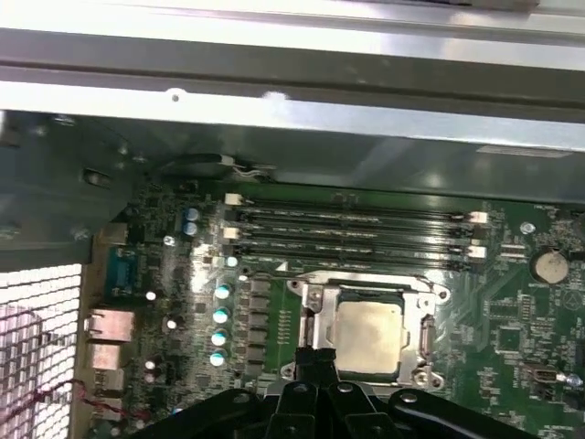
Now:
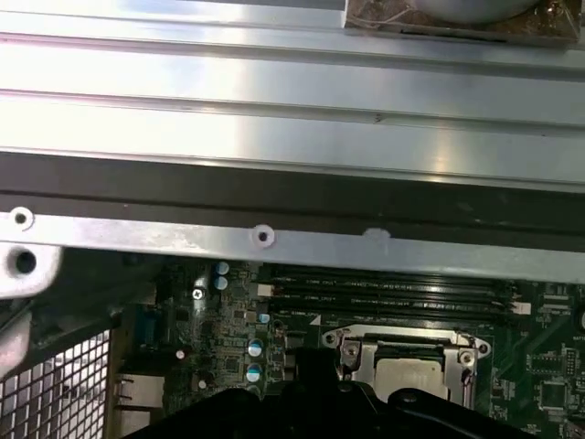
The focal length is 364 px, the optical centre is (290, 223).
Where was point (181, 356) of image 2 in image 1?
[152, 297]
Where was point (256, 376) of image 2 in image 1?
[223, 318]
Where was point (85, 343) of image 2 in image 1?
[54, 270]
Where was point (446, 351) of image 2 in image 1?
[406, 295]
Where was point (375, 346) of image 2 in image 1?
[337, 290]
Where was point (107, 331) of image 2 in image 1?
[79, 265]
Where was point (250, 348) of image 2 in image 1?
[218, 291]
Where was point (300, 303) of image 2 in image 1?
[267, 249]
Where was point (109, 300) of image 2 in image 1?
[73, 219]
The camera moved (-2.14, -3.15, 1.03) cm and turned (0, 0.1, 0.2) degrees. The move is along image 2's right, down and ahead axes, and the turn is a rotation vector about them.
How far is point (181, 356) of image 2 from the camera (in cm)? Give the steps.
Match in image 1: (152, 297)
Lens distortion: small
Corrected for the turn = (152, 297) rotated by (0, -0.1, -0.2) degrees = (152, 298)
Disparity in y = 298 - 356 = -58 px
Pixels from centre = 298 - 223 = 75 px
Depth = (focal length * move down - pixels from centre * move ahead) / disparity = (364 * (-3.15) - 75 * 1.03) / (-58) = (-1146.6 - 77.25) / (-58) = -1223.85 / (-58) = 21.1 cm
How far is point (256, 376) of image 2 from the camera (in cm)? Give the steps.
Match in image 1: (223, 318)
Lens distortion: small
Corrected for the turn = (223, 318) rotated by (0, -0.1, -0.2) degrees = (223, 318)
Disparity in y = 318 - 376 = -58 px
Pixels from centre = 318 - 223 = 95 px
Depth = (focal length * move down - pixels from centre * move ahead) / disparity = (364 * (-3.15) - 95 * 1.03) / (-58) = (-1146.6 - 97.85) / (-58) = -1244.45 / (-58) = 21.5 cm
